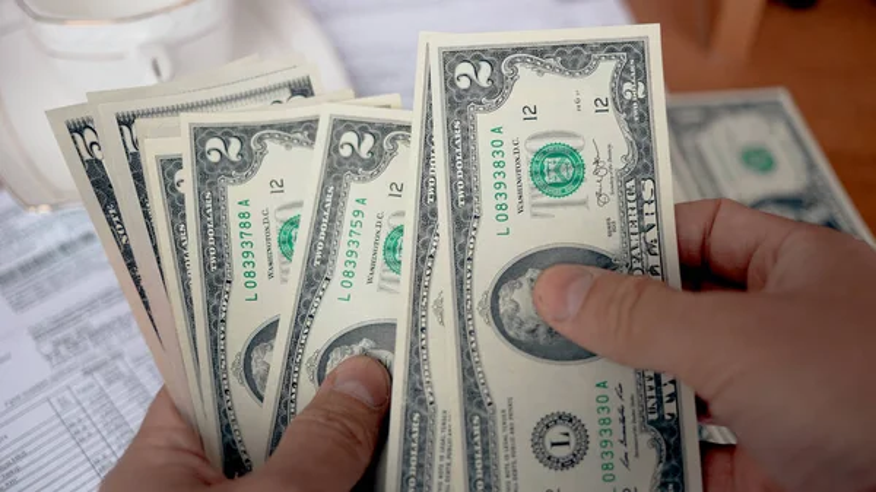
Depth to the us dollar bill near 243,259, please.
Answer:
Roughly 30.8 cm
